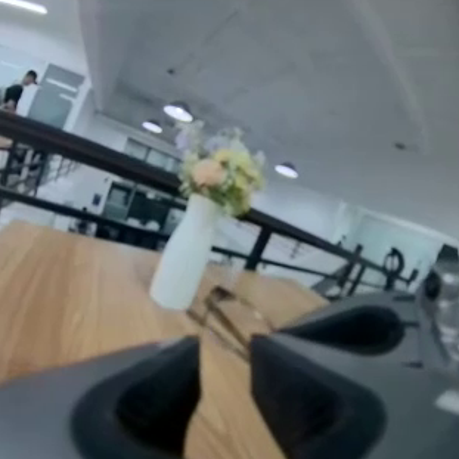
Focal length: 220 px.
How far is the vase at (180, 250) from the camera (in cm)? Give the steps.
True size: about 8.8 cm
Endpoints: (165, 245), (207, 260)
Size in the image = sqrt((207 - 165)^2 + (260 - 245)^2) = 45 px
Distance = focal length * true size / size in the image = 220 * 8.8 / 45 = 43.0 cm
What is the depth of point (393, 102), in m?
2.743
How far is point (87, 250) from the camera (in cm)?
50.9
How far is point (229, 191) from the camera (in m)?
0.399
